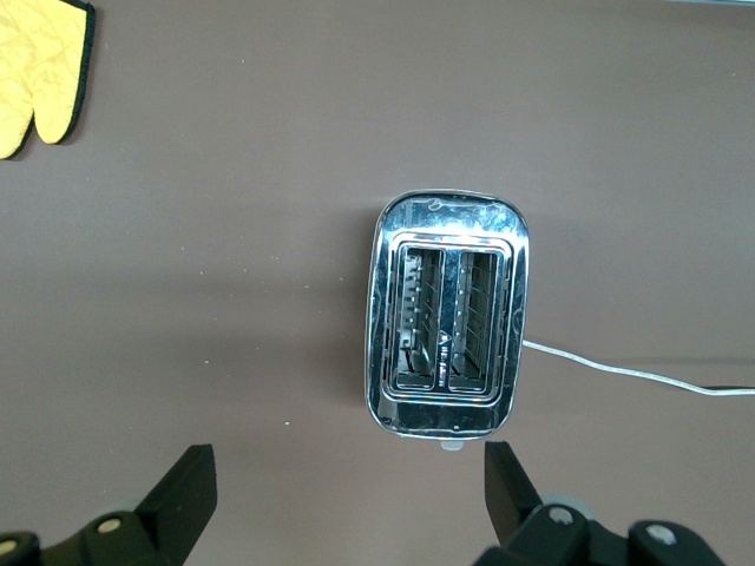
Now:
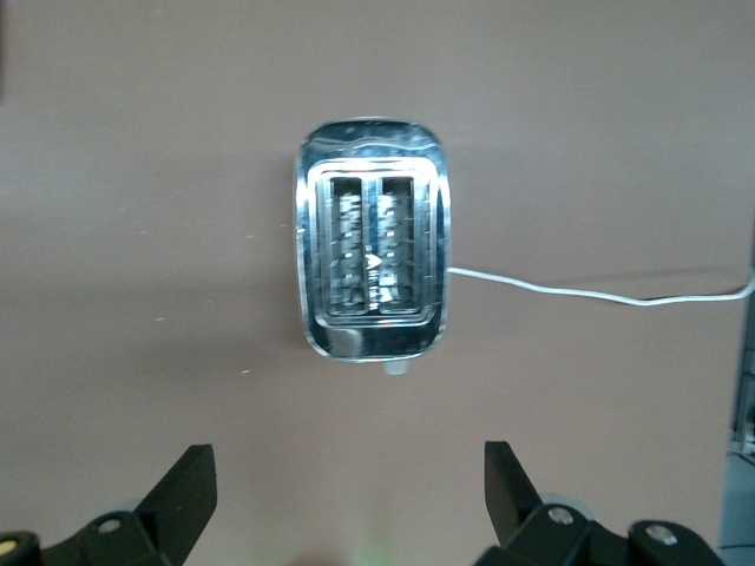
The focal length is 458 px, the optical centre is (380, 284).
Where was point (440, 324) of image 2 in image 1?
[508, 409]
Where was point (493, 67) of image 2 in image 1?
[570, 139]
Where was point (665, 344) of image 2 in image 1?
[729, 438]
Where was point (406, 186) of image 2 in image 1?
[480, 258]
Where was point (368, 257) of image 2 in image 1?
[442, 332]
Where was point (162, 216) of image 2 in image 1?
[222, 258]
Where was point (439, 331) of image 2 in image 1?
[505, 416]
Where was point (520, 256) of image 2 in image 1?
[582, 331]
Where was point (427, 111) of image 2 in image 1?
[499, 177]
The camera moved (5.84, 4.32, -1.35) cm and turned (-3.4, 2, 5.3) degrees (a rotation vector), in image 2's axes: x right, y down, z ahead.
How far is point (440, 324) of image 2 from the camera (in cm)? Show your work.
Match in image 1: (508, 409)
Lens distortion: small
With the camera's turn undone = (508, 409) rotated by (3.4, -2, -5.3) degrees = (499, 368)
Parallax in x = 499 - 440 = 59 px
Pixels from centre = 499 - 380 = 119 px
Depth = (focal length × move right - pixels from centre × move ahead) / parallax = (458 × 5.84 - 119 × (-1.35)) / 59 = (2674.72 - (-160.65)) / 59 = 2835.37 / 59 = 48.1 cm
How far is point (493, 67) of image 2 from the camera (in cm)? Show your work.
Match in image 1: (570, 139)
Lens distortion: small
With the camera's turn undone = (570, 139) rotated by (3.4, -2, -5.3) degrees = (540, 94)
Parallax in x = 540 - 493 = 47 px
Pixels from centre = 540 - 380 = 160 px
Depth = (focal length × move right - pixels from centre × move ahead) / parallax = (458 × 5.84 - 160 × (-1.35)) / 47 = (2674.72 - (-216)) / 47 = 2890.72 / 47 = 61.5 cm
